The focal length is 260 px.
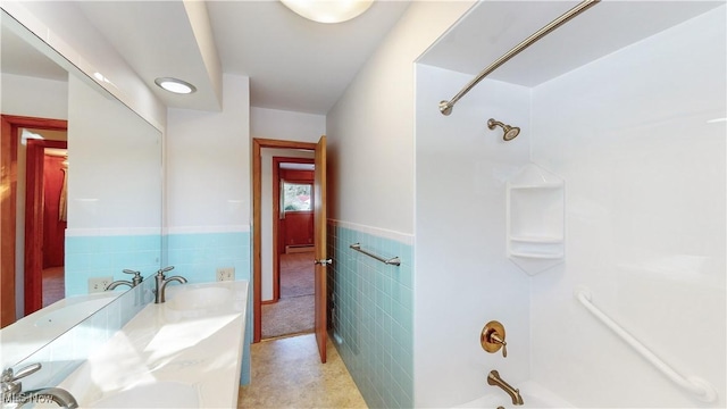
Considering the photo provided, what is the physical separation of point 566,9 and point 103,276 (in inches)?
83.7

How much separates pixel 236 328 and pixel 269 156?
119 inches

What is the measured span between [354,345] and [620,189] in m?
1.89

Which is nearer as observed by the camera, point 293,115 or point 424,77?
point 424,77

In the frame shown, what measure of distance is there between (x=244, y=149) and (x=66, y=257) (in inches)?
50.4

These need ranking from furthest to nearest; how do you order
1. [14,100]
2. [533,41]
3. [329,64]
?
1. [329,64]
2. [533,41]
3. [14,100]

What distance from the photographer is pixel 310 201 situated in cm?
785

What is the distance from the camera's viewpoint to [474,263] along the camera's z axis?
1363 millimetres

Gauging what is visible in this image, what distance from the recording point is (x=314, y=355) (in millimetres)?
2436

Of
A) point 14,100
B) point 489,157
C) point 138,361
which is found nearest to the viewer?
point 14,100

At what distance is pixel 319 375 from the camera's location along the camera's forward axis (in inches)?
84.6

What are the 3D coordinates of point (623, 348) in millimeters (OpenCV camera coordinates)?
(1146, 635, 1169)

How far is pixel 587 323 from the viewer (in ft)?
4.25

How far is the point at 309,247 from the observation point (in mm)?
7891

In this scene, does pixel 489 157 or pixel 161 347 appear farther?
pixel 489 157

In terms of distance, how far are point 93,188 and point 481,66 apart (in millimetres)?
1800

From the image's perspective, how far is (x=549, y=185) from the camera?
138cm

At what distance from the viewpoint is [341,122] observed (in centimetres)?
237

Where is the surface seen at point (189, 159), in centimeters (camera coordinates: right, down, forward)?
(-128, -33, 194)

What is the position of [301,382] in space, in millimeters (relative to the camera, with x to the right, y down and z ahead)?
(-481, 1381, 2057)

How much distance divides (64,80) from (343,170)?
1.68m

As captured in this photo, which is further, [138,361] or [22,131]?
[138,361]

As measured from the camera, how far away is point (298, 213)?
7809 mm
